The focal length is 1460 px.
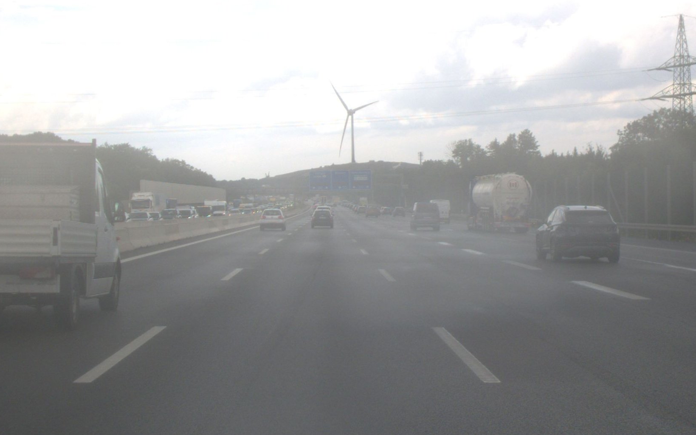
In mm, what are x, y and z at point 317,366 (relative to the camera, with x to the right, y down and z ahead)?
(-282, 1387, 13659)

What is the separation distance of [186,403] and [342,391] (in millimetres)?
1420

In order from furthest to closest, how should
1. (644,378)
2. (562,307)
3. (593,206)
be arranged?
(593,206), (562,307), (644,378)

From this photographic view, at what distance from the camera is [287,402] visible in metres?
11.1

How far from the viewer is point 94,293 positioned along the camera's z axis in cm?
1858

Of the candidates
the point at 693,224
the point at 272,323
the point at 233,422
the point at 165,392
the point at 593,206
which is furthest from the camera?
the point at 693,224

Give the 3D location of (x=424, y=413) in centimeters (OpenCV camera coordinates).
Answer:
(55, 140, 1051)

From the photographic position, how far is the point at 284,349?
1523 centimetres

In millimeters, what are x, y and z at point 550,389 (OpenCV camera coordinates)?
(1679, 1422, 12104)

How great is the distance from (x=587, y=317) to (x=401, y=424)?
33.4 feet

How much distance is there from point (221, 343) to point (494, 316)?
207 inches

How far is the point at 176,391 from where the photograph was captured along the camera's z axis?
11.7 metres

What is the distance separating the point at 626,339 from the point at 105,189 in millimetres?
7122

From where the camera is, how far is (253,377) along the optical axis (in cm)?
1266

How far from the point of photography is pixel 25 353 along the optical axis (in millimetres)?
14813

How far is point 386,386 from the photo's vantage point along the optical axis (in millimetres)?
11968

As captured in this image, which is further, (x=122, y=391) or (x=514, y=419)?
(x=122, y=391)

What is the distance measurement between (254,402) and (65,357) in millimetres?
3906

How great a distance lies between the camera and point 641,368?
13510 millimetres

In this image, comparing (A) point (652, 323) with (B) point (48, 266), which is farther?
(A) point (652, 323)

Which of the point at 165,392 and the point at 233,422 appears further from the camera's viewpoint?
the point at 165,392

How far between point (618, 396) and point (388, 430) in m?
2.76

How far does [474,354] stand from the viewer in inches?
586
